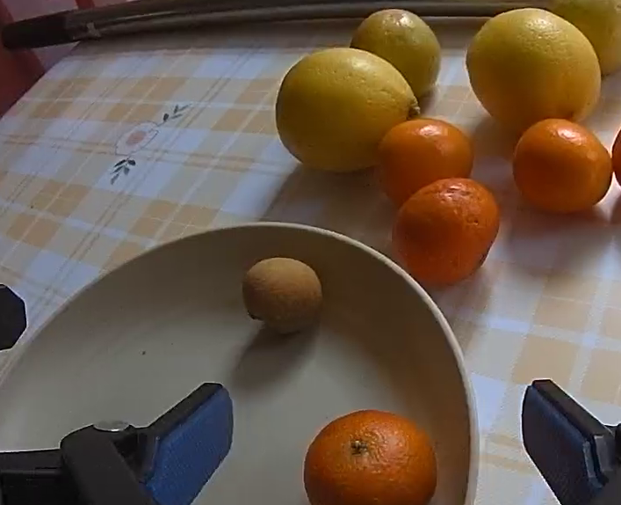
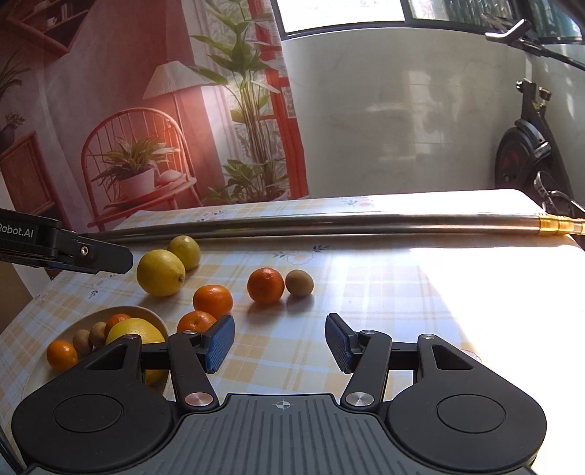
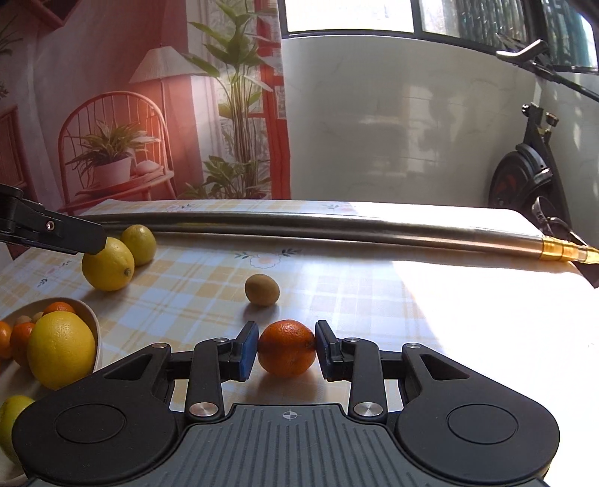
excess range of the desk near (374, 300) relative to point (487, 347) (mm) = 61
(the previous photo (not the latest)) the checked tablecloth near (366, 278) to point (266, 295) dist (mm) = 102
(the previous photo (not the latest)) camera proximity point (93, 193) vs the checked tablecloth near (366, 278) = checked tablecloth near (366, 278)
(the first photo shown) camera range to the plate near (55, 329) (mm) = 277
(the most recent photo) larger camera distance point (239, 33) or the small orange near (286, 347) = point (239, 33)
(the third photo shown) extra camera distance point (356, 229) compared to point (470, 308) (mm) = 98
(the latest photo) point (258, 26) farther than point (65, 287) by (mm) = 537
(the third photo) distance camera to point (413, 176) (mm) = 1232
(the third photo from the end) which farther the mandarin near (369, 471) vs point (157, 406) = point (157, 406)
